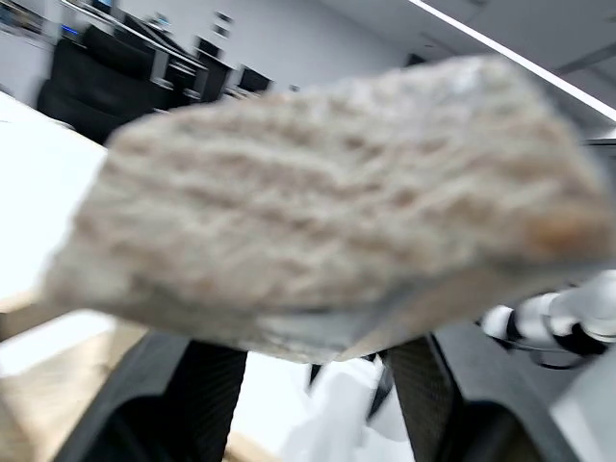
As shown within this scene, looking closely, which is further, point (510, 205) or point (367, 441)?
point (367, 441)

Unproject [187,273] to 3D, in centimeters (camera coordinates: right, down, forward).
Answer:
(-1.7, 0.3, 4.0)

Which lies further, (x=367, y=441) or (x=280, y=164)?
(x=367, y=441)

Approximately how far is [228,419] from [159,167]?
0.067 metres

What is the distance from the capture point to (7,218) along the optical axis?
38.9 centimetres

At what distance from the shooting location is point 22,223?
15.51 inches

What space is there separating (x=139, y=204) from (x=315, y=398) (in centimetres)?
39.4

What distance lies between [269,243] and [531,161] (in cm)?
3.7

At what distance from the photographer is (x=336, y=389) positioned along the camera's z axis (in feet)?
1.348

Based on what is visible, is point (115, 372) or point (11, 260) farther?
point (11, 260)

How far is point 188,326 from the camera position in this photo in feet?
0.155

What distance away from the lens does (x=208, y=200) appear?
0.142 feet

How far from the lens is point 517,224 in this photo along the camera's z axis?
0.121 ft

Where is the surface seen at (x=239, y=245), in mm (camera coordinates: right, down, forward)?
(-11, -1, 41)

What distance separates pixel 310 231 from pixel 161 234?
0.070 ft

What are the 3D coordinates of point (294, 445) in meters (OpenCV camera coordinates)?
(-0.022, 0.211, 0.318)

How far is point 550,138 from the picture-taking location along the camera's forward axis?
4.0 cm

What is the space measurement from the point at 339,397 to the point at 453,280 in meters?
0.412

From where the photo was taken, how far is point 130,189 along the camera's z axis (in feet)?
0.146

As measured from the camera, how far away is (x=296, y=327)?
0.044m

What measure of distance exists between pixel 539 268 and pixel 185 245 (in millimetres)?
48
